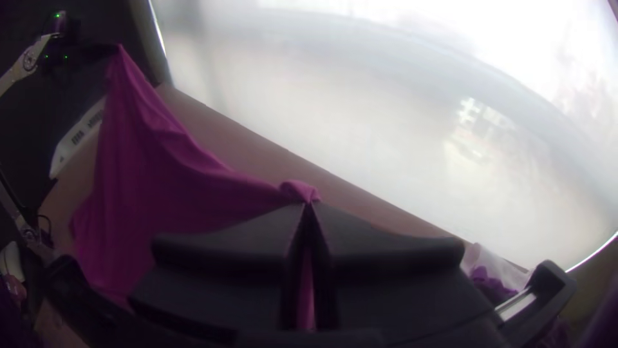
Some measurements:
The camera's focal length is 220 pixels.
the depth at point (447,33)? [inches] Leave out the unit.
9.5

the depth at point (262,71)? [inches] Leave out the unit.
21.0

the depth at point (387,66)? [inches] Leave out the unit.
13.3

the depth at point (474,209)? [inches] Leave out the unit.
14.6

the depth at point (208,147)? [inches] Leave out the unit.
17.0

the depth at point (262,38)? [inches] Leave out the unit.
18.2

